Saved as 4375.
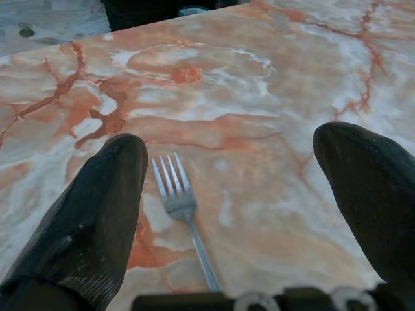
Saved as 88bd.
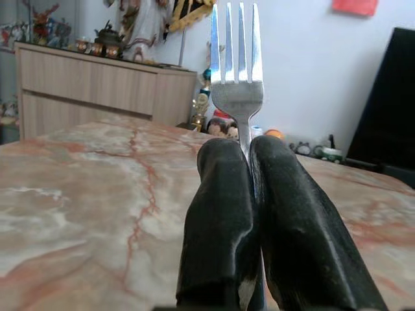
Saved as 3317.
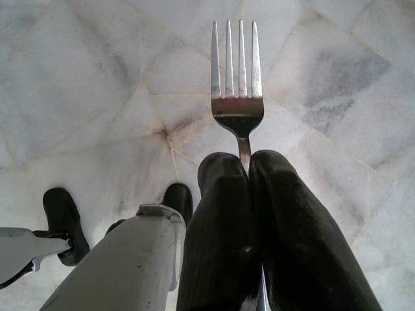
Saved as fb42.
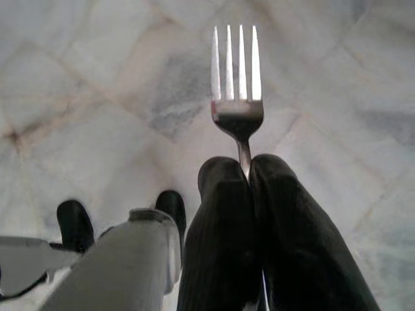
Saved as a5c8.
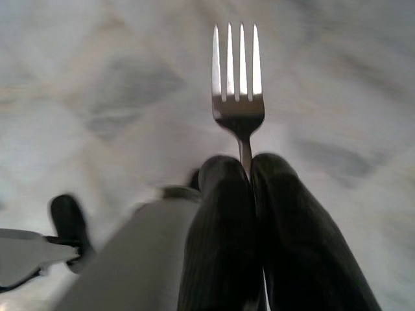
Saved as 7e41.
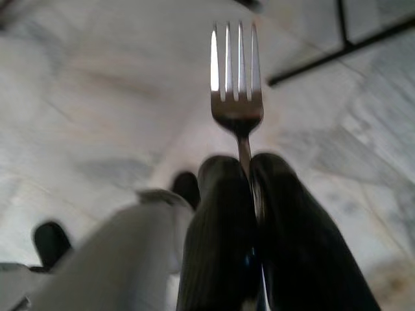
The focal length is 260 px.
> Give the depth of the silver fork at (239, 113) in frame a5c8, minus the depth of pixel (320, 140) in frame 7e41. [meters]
-0.538
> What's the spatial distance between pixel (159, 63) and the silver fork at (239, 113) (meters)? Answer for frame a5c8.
0.566
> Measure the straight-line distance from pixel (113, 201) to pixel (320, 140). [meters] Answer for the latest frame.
0.544
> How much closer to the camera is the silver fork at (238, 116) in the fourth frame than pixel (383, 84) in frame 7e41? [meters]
0.550
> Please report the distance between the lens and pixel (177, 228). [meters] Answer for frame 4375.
0.173
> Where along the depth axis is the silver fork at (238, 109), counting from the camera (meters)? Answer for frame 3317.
0.117
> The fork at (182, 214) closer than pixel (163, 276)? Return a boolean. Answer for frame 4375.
False
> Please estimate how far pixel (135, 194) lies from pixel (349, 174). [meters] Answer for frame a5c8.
0.530
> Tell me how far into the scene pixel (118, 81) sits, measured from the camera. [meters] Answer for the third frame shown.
0.650
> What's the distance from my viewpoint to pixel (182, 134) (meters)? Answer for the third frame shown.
0.646
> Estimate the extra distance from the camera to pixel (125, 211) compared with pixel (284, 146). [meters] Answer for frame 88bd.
0.247
